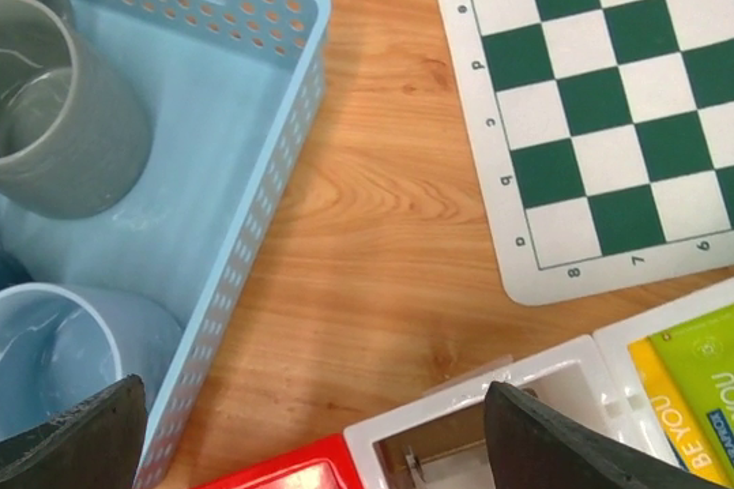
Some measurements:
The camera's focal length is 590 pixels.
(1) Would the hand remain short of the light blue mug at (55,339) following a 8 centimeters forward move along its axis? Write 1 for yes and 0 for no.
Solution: 1
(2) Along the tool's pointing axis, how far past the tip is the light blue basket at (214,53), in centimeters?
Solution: 28.4
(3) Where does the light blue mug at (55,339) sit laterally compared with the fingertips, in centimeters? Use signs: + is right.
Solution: -15.5
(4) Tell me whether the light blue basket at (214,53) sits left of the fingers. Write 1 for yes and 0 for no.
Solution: 1
